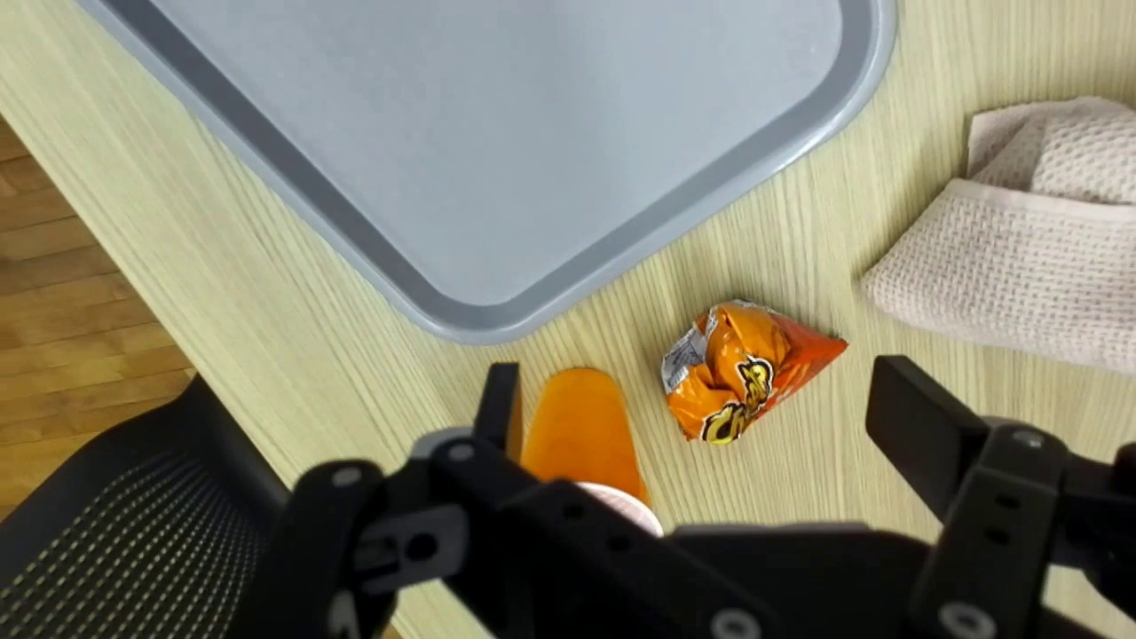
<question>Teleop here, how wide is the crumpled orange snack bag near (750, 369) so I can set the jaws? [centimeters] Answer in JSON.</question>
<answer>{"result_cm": 8.7}</answer>
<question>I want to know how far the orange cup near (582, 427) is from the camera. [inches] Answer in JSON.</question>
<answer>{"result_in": 14.5}</answer>
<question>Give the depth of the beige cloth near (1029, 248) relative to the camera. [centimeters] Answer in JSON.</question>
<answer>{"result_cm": 30.5}</answer>
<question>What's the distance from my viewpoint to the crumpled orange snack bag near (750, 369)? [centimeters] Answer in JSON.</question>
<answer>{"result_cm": 35.8}</answer>
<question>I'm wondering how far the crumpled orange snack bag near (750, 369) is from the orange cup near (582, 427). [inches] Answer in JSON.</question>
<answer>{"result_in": 3.9}</answer>
